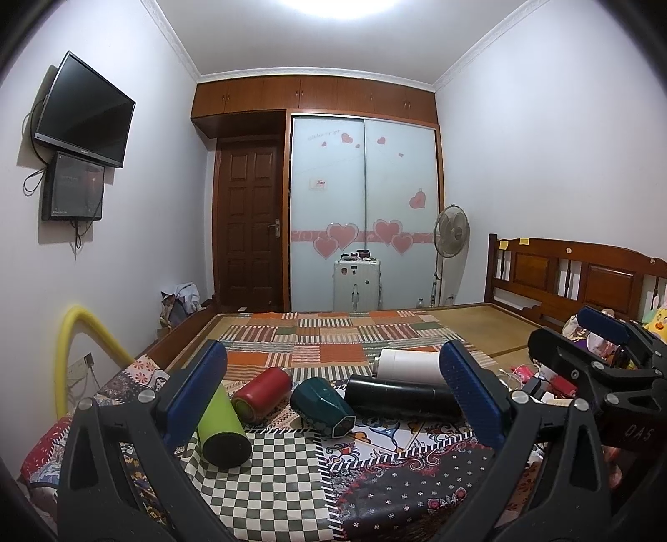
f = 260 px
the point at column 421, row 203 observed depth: 235 cm
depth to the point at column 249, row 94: 199 cm
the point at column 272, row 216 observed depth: 278 cm
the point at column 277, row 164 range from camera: 271 cm
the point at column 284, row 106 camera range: 205 cm
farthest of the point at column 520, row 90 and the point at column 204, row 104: the point at column 204, row 104
